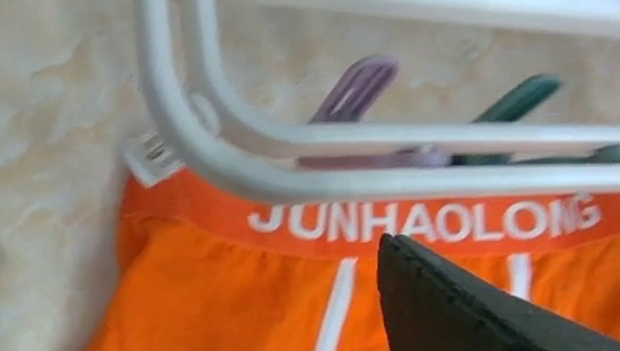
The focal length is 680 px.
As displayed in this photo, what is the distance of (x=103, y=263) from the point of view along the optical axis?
265 mm

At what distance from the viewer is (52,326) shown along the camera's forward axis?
10.04 inches

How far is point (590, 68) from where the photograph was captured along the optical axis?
0.38 meters

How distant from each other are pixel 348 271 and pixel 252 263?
0.154 feet

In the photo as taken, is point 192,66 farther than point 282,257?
No

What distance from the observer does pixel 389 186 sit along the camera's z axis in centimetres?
17.2

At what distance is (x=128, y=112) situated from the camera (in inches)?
10.63

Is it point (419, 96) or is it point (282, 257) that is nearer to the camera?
point (282, 257)

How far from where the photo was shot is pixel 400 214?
32.0 cm

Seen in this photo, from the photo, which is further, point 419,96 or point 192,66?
point 419,96

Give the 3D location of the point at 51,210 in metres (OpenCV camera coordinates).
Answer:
(-0.102, 0.014, 0.255)

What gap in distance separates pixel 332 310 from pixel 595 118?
18.1cm

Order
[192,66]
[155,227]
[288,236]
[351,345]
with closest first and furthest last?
[192,66]
[155,227]
[288,236]
[351,345]

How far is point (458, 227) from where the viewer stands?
1.102 feet

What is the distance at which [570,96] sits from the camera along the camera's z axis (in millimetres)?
376

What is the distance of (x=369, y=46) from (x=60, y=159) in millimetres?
150

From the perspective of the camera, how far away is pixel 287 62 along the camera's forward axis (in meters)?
0.30

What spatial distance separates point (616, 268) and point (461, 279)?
0.928 feet

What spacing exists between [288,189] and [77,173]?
0.13 metres

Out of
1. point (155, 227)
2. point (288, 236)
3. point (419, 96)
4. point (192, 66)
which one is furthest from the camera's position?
point (419, 96)

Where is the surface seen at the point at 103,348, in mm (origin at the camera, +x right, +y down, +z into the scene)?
(-76, 64, 241)

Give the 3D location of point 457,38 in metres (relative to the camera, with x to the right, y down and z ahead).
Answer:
(0.069, -0.066, 0.345)

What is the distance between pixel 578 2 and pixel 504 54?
14.0 centimetres
